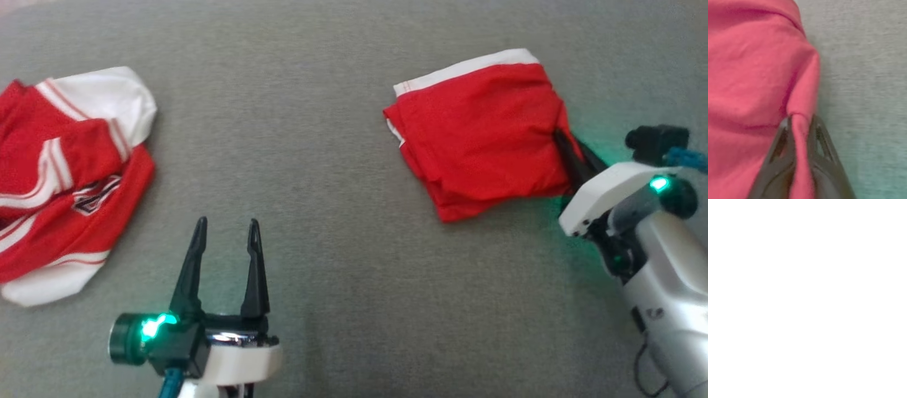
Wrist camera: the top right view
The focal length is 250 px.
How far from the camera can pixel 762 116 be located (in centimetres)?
9.7

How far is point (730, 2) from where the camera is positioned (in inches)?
4.93

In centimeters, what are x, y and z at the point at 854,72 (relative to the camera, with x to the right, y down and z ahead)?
(2.5, -1.4, 13.9)

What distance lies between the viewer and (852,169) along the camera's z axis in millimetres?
108

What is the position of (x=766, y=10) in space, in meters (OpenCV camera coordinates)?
(-0.020, -0.044, 0.126)

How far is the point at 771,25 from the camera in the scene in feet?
0.389

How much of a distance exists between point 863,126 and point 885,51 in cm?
5.0

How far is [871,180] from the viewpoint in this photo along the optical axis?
10.4 centimetres

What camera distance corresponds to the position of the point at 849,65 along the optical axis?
0.468 feet

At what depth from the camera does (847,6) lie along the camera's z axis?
0.178m

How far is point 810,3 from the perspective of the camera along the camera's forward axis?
191 mm

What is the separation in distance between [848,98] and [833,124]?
0.054ft

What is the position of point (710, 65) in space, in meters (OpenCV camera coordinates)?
(-0.044, -0.015, 0.115)

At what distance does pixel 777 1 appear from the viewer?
129 mm
